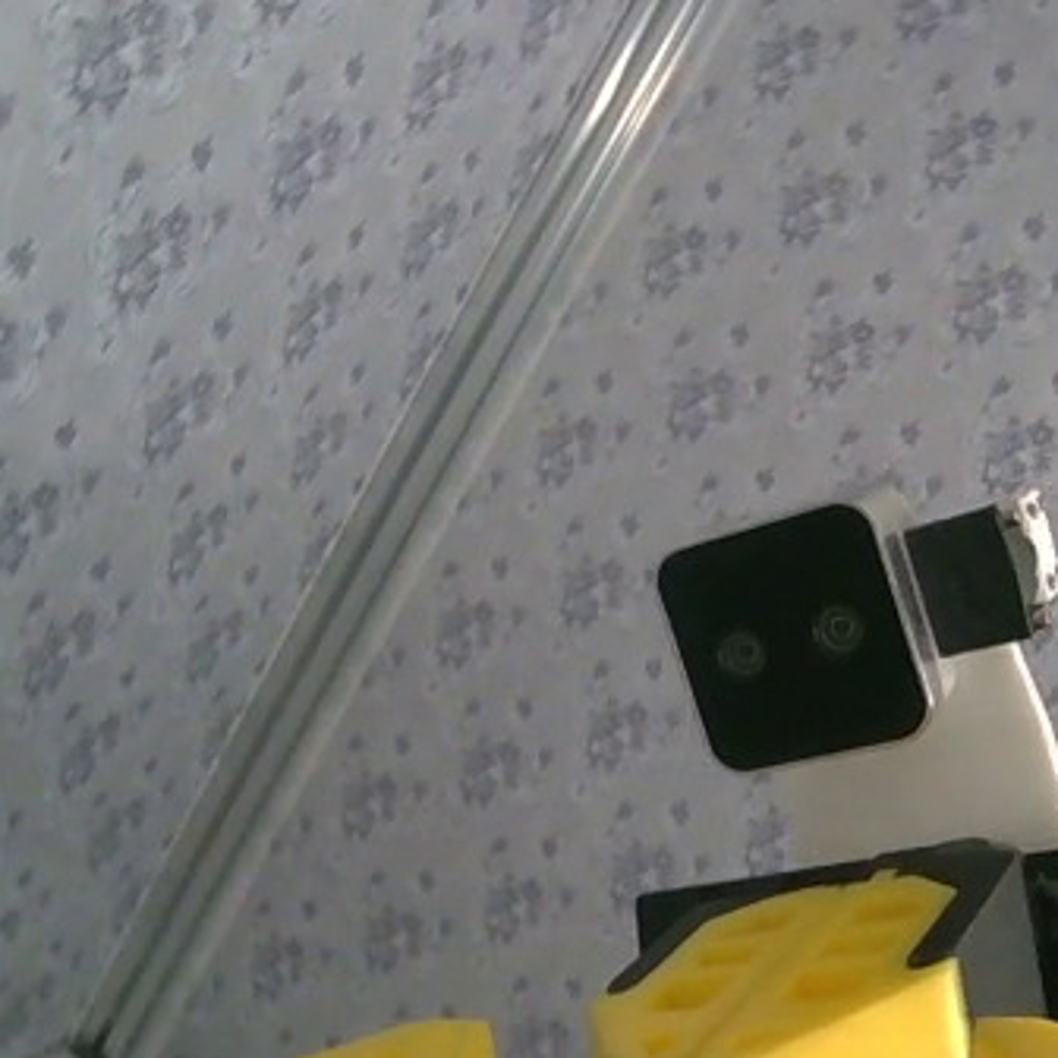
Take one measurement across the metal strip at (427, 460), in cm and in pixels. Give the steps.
Real size ~ 5.0 cm
Opposite edges: (391, 440), (465, 481)
Size in pixels = sqrt((465 - 391)**2 + (481 - 440)**2) = 85 px
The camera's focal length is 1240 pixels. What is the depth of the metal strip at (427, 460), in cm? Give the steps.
Distance = focal length * real size / size in pixels = 1240 * 5.0 / 85 = 72.9 cm
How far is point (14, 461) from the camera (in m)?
0.502
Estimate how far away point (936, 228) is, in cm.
69.0
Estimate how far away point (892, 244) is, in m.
0.696
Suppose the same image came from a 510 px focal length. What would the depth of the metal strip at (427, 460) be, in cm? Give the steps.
Distance = focal length * real size / size in pixels = 510 * 5.0 / 85 = 30.0 cm
